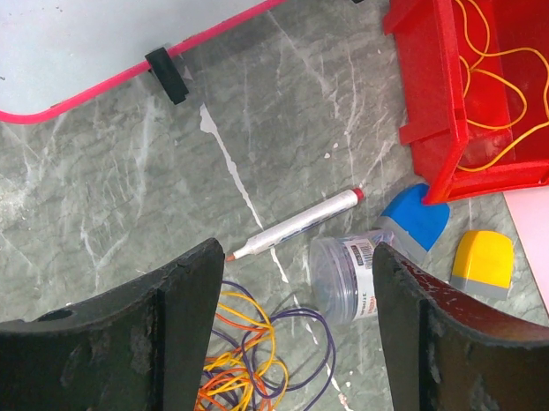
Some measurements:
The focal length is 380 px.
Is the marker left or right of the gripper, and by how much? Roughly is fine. Maybe 3 centimeters to the right.
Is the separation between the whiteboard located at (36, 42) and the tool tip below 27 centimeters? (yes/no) Yes
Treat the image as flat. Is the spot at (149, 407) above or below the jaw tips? The spot at (149, 407) appears below the jaw tips in the image.
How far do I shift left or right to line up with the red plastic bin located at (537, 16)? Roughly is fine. 18 centimeters to the right or so.
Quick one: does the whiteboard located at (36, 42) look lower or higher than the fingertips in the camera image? In the camera image, the whiteboard located at (36, 42) appears higher than the fingertips.
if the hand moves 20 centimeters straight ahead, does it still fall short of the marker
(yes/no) No
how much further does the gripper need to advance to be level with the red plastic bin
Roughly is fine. The red plastic bin: 22 centimeters.
